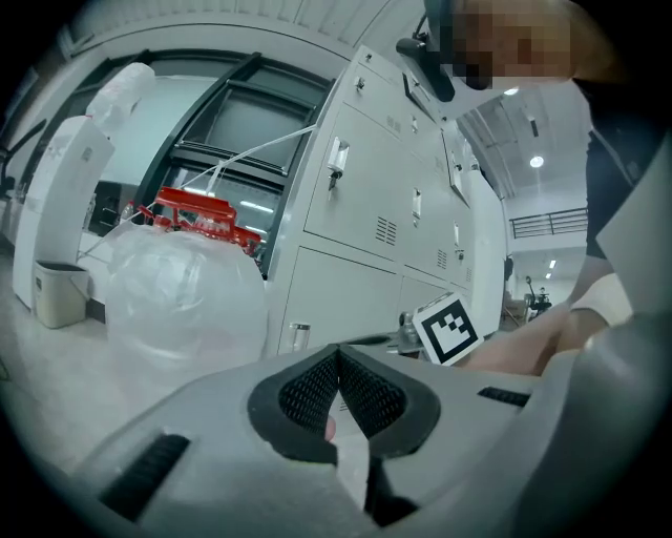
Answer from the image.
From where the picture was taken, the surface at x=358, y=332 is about 354 millimeters away.
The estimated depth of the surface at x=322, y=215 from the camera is 324 millimeters.
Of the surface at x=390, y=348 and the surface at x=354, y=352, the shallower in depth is the surface at x=354, y=352.
